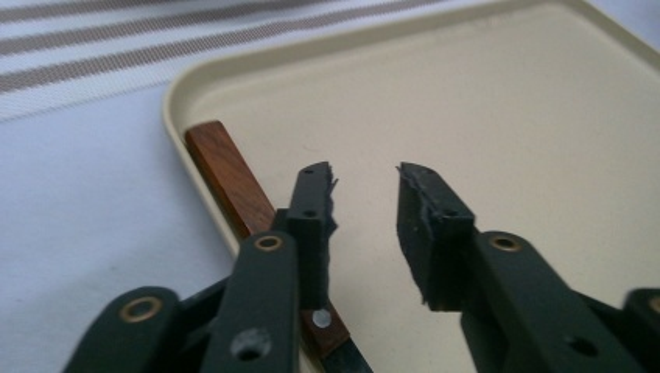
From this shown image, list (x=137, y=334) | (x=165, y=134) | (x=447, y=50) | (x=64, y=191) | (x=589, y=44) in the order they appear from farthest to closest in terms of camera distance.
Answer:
1. (x=589, y=44)
2. (x=447, y=50)
3. (x=165, y=134)
4. (x=64, y=191)
5. (x=137, y=334)

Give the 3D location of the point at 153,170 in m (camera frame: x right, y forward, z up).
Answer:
(-0.071, 0.136, 0.007)

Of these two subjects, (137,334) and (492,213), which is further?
(492,213)

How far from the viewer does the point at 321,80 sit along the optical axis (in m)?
0.18

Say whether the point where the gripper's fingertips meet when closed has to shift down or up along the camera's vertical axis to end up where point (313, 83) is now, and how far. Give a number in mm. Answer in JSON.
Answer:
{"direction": "up", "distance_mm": 57}

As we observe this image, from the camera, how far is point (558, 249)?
0.533 ft

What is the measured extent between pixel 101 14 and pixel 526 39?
0.950ft

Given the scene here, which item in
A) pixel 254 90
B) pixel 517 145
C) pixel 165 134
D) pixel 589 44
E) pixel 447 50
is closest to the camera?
pixel 165 134

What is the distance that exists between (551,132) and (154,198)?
8.77 inches

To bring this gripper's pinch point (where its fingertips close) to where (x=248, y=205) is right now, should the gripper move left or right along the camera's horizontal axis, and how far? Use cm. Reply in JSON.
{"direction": "left", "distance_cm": 3.9}

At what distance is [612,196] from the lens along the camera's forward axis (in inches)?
7.54

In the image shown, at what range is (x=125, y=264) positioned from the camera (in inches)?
4.53

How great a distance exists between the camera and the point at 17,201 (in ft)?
0.39

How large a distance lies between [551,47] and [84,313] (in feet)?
1.10

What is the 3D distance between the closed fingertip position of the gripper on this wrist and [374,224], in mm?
37

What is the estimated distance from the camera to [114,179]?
0.13 m

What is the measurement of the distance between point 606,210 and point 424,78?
4.93 inches

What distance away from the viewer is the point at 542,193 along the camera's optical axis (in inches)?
7.06

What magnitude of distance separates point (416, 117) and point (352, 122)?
39mm

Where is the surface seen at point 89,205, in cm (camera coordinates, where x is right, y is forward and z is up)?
(-8.8, 12.3, -0.7)

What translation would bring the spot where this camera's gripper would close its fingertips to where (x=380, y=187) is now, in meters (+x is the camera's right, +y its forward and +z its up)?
(0.013, 0.043, 0.002)

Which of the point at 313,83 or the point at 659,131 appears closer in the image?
the point at 313,83

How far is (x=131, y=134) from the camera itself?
0.14m

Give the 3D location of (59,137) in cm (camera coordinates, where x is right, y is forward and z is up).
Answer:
(-10.8, 13.4, 2.0)

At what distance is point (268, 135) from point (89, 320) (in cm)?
9.5

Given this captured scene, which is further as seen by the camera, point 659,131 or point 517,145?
point 659,131

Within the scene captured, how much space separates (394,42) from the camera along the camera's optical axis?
0.709 feet
